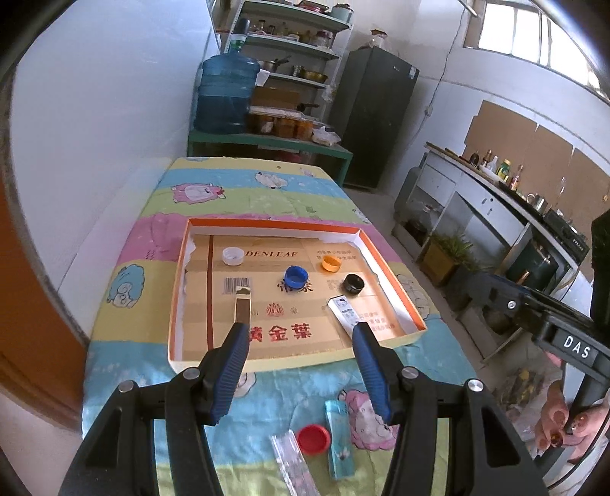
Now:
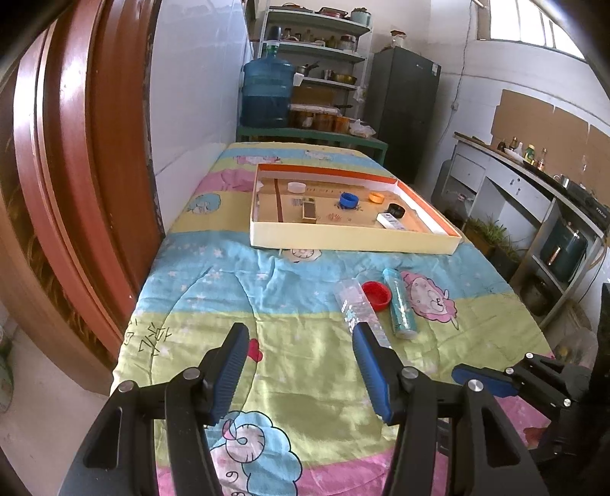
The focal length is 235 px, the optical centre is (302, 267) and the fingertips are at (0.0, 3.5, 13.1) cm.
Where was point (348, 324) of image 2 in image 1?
[282, 477]
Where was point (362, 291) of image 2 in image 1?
[298, 444]
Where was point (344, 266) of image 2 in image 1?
[281, 400]
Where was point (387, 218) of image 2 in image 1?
[340, 306]
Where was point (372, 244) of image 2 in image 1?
[317, 358]
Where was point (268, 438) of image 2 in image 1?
out of view
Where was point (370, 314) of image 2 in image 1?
[303, 474]
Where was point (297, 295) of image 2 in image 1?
[230, 443]
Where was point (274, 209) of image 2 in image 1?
[203, 304]
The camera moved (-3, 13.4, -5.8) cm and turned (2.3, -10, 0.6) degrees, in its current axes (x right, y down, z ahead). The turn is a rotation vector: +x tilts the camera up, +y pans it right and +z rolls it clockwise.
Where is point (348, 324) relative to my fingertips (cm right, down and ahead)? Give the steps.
Match in image 1: (282, 477)
Lens distortion: too large to triangulate
Depth by eye ≈ 19.1 cm
Right of the camera ≈ 3.9 cm
Down from the camera ≈ 4.9 cm
Offset = (right, down, depth) - fingertips = (3.9, 4.9, 19.1) - (0.0, 3.5, 13.1) = (3.9, 1.4, 6.0) cm
Is that point where the fingertips would close? no
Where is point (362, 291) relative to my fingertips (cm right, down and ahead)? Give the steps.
Match in image 1: (298, 444)
Lens distortion: too large to triangulate
Depth by eye ≈ 20.5 cm
Right of the camera ≈ 5.4 cm
Down from the camera ≈ 2.2 cm
Offset = (right, down, depth) - fingertips = (5.4, 2.2, 20.5) - (0.0, 3.5, 13.1) = (5.4, -1.3, 7.4) cm
Is that point where the fingertips would close? no
